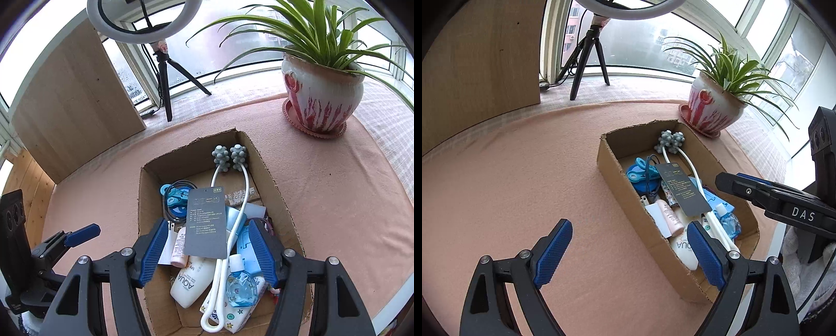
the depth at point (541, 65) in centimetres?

~29.9 centimeters

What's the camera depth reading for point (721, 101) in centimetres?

~29.5 centimeters

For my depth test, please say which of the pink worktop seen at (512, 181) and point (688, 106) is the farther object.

point (688, 106)

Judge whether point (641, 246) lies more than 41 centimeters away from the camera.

no

